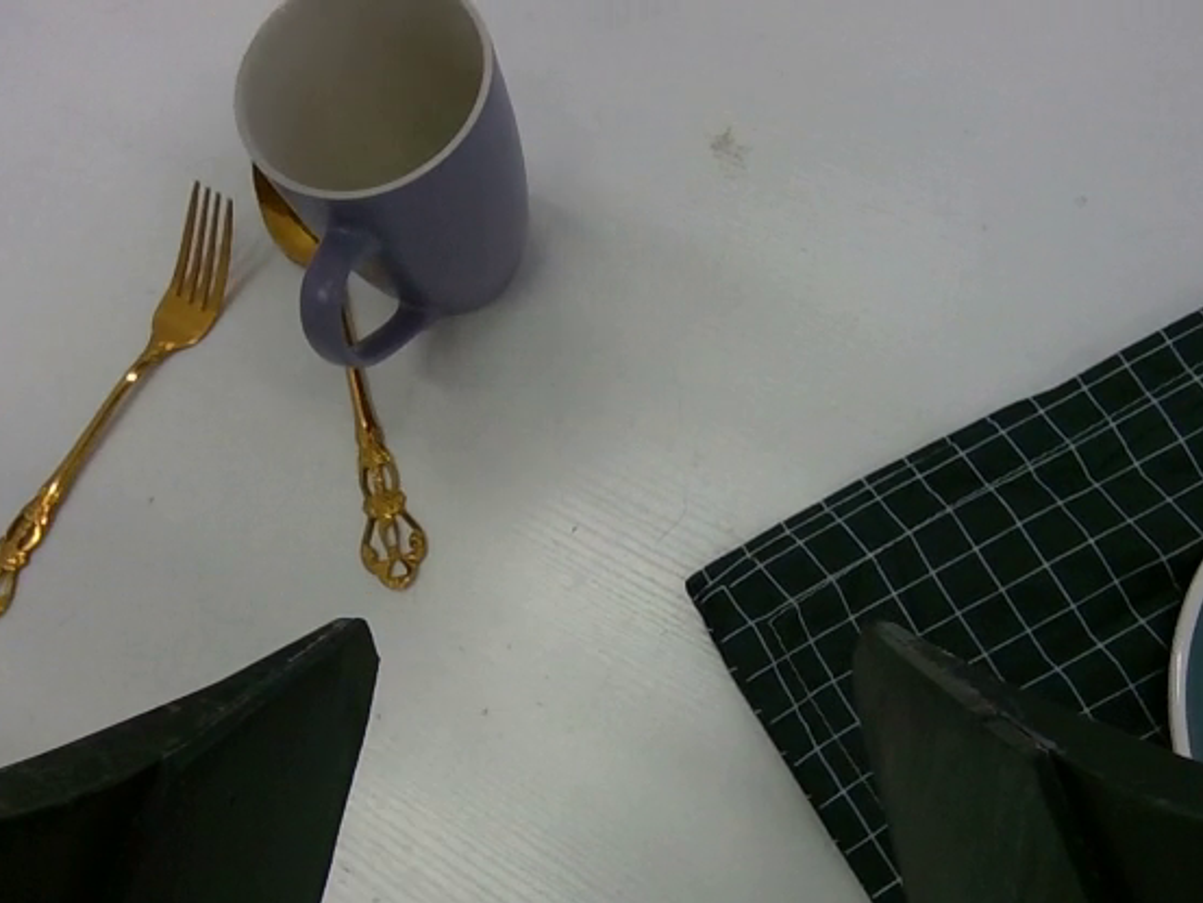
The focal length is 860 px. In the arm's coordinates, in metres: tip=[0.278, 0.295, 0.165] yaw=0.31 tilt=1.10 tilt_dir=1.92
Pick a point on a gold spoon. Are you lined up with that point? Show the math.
Gold spoon: pixel (394, 542)
Going straight down, the gripper lands at: (655, 688)
Error right in the image ≈ -0.099 m
Error up in the image ≈ 0.056 m
Image right, in the arm's axes = (cos(yaw), sin(yaw)) = (cos(0.31), sin(0.31)) = (0.952, 0.305)
Image up, in the arm's axes = (-sin(yaw), cos(yaw)) = (-0.305, 0.952)
Move = error right × image right + error up × image up = -0.099 × (0.952, 0.305) + 0.056 × (-0.305, 0.952) = (-0.111, 0.023) m
Target = tip + move = (0.278, 0.295) + (-0.111, 0.023) = (0.167, 0.318) m
Length of the move = √((-0.111)² + 0.023²) = 0.113 m
Lined up (within 0.02 m)? 0.113 ≥ 0.02, so no
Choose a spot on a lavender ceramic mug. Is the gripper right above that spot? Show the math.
Lavender ceramic mug: pixel (370, 103)
Going straight down, the gripper lands at: (655, 688)
Error right in the image ≈ -0.089 m
Error up in the image ≈ 0.189 m
Image right, in the arm's axes = (cos(yaw), sin(yaw)) = (cos(0.31), sin(0.31)) = (0.952, 0.305)
Image up, in the arm's axes = (-sin(yaw), cos(yaw)) = (-0.305, 0.952)
Move = error right × image right + error up × image up = -0.089 × (0.952, 0.305) + 0.189 × (-0.305, 0.952) = (-0.142, 0.153) m
Target = tip + move = (0.278, 0.295) + (-0.142, 0.153) = (0.136, 0.448) m
Length of the move = √((-0.142)² + 0.153²) = 0.209 m
Lined up (within 0.02 m)? 0.209 ≥ 0.02, so no
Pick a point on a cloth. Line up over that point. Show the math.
Cloth: pixel (1034, 542)
Going straight down, the gripper lands at: (655, 688)
Error right in the image ≈ 0.133 m
Error up in the image ≈ 0.049 m
Image right, in the arm's axes = (cos(yaw), sin(yaw)) = (cos(0.31), sin(0.31)) = (0.952, 0.305)
Image up, in the arm's axes = (-sin(yaw), cos(yaw)) = (-0.305, 0.952)
Move = error right × image right + error up × image up = 0.133 × (0.952, 0.305) + 0.049 × (-0.305, 0.952) = (0.112, 0.087) m
Target = tip + move = (0.278, 0.295) + (0.112, 0.087) = (0.390, 0.382) m
Length of the move = √(0.112² + 0.087²) = 0.142 m
Lined up to begin with (within 0.02 m)? 0.142 ≥ 0.02, so no
